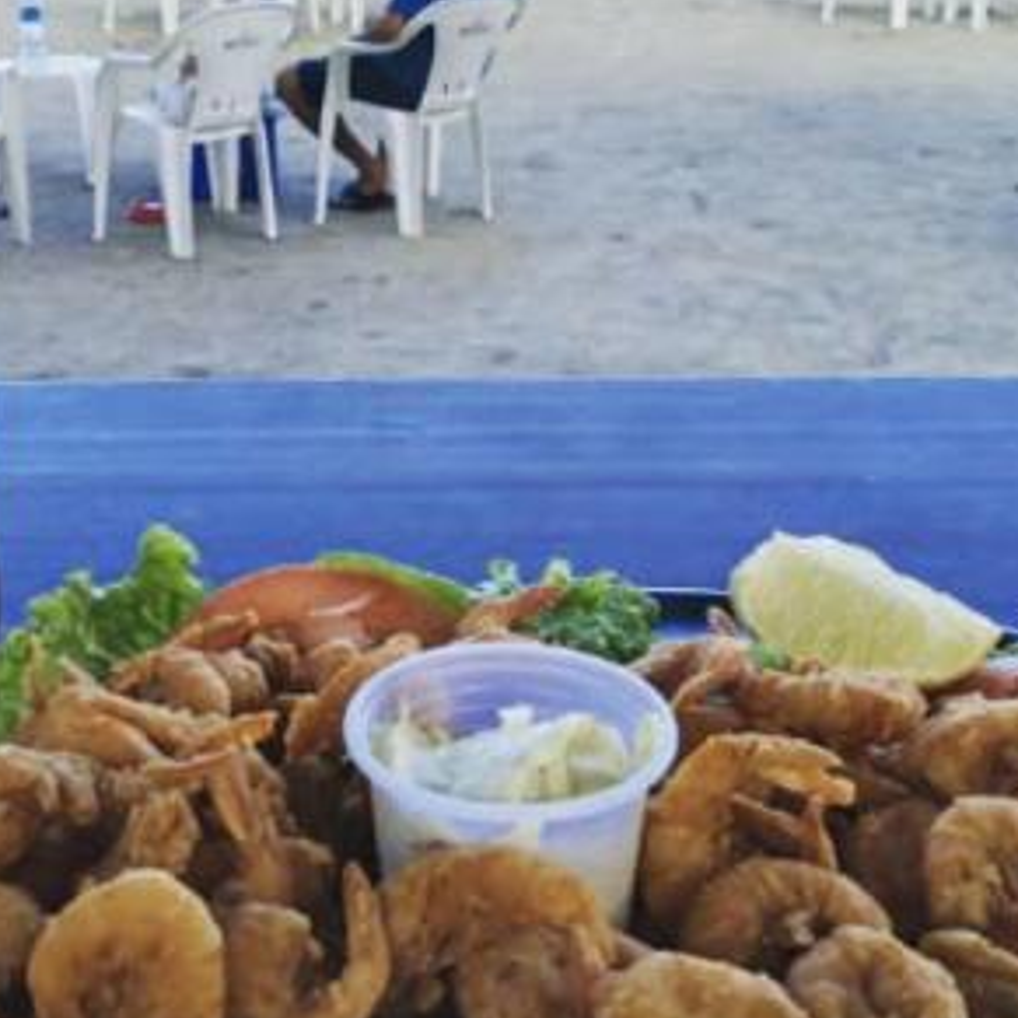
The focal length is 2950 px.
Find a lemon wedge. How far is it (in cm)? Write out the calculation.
Pixel: (855, 613)
Opposite edges: (732, 571), (988, 652)
Apparent size = sqrt((988 - 732)^2 + (652 - 571)^2) = 269 px
True size: about 5.3 cm
Depth = focal length * true size / apparent size = 2950 * 5.3 / 269 = 58.1 cm
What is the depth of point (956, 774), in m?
0.508
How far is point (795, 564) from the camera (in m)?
0.601
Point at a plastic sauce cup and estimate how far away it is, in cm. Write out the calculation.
Pixel: (470, 711)
Opposite edges: (348, 718), (648, 788)
Apparent size = sqrt((648 - 348)^2 + (788 - 718)^2) = 308 px
True size: about 5.4 cm
Depth = focal length * true size / apparent size = 2950 * 5.4 / 308 = 51.7 cm
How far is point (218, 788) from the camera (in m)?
0.487
